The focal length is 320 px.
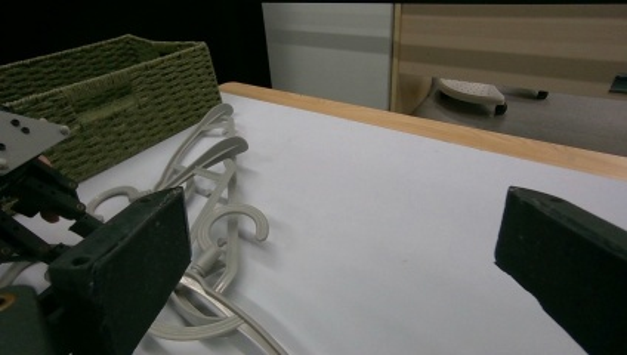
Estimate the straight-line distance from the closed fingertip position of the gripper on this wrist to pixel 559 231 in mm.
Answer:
62

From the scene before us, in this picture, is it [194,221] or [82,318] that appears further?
[194,221]

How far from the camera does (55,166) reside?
0.41 m

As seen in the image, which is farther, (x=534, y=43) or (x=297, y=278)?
(x=534, y=43)

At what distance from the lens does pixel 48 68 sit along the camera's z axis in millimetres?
570

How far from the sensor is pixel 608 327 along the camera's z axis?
6.5 cm

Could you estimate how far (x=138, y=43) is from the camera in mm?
652

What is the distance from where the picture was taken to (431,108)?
1.84 metres

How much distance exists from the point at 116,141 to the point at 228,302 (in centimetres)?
33.3

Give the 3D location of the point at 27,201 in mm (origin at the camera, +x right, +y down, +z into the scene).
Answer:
(-241, 20, 270)

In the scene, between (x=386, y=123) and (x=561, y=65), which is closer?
(x=386, y=123)

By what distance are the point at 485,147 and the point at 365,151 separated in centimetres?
16.8

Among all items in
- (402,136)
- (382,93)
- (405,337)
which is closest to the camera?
(405,337)

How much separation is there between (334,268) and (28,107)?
399 mm

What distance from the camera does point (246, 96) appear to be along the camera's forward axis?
0.67 m

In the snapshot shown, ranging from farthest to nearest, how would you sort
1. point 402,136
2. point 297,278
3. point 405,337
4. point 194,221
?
1. point 402,136
2. point 194,221
3. point 297,278
4. point 405,337

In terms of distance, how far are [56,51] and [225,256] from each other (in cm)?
104.0

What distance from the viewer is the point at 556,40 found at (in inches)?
44.78

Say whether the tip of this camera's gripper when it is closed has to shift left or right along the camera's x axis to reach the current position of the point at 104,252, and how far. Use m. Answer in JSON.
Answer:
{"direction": "left", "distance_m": 0.048}

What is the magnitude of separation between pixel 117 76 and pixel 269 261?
34.8 cm

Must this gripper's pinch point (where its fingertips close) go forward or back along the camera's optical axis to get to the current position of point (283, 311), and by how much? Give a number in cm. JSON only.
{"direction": "forward", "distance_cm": 14.6}

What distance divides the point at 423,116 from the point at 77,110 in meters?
1.66

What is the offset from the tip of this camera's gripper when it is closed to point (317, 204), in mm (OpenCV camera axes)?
(-3, 21, 247)

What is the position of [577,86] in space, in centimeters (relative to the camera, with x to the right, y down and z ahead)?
(97.7, -33.9, 117.2)

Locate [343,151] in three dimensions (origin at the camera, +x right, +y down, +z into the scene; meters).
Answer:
(0.044, -0.037, 0.445)

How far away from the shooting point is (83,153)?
1.409 feet

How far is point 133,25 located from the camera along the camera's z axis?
1.11 m
